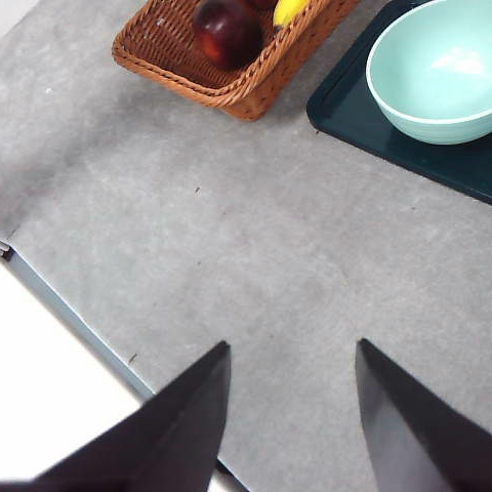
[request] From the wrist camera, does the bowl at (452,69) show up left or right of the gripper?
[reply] right
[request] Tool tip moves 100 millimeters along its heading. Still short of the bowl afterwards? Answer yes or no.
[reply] Yes
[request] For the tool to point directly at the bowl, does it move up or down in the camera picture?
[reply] up
